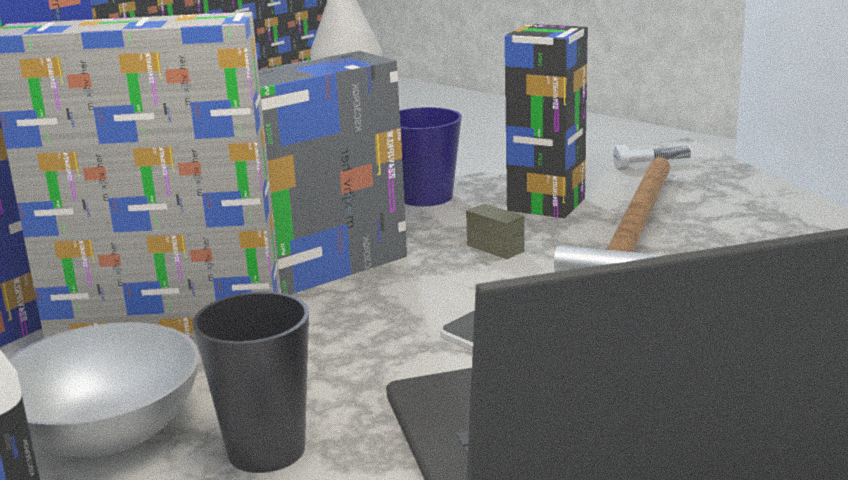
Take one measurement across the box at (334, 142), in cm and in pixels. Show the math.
Actual size ≈ 21.3 cm
Opposite edges: (326, 57), (348, 275)
Apparent size = sqrt((348 - 326)^2 + (275 - 57)^2) = 219 px
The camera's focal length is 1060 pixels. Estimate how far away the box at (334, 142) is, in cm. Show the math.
Distance from the camera = focal length * actual size / apparent size = 1060 * 21.3 / 219 = 103.1 cm
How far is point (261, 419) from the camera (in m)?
0.72
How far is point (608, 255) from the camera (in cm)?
100.8
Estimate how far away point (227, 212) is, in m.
0.86
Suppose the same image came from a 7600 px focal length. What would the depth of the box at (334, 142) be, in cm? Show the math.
Distance from the camera = focal length * actual size / apparent size = 7600 * 21.3 / 219 = 739.2 cm
